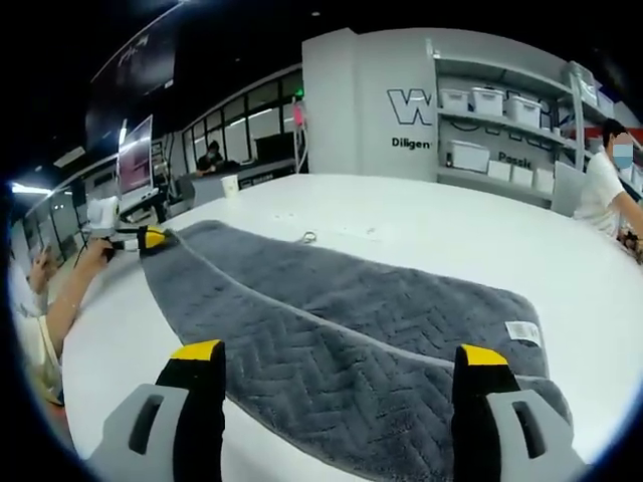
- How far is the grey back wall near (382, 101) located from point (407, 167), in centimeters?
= 87.5
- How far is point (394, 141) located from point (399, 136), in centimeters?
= 9.1
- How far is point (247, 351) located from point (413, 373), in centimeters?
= 14.0
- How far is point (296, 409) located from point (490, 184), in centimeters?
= 245.6
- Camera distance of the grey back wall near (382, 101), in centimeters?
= 204.2
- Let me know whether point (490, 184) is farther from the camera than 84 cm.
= yes
